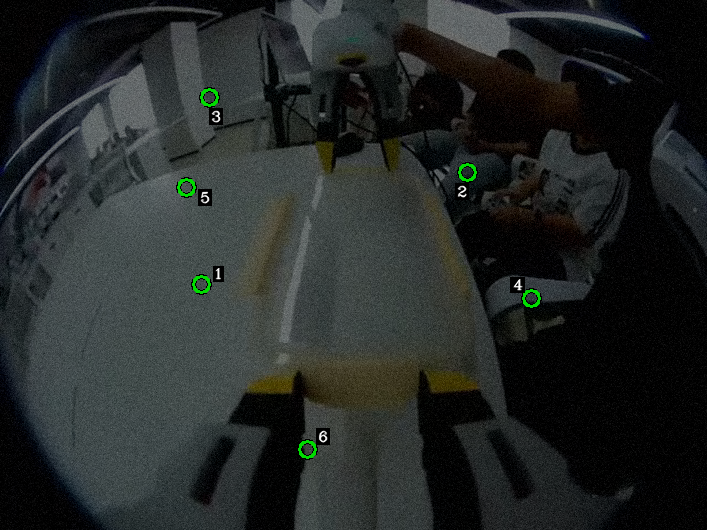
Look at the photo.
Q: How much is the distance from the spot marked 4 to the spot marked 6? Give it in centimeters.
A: 37.8 centimetres.
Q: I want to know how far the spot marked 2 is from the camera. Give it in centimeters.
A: 87.4 centimetres.
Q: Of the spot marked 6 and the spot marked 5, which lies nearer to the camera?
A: The spot marked 6.
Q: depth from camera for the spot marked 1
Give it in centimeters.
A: 23.7 centimetres.
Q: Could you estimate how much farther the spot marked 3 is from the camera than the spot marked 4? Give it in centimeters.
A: 267.6 centimetres.
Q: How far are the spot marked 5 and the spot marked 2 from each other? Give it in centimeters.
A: 101.7 centimetres.
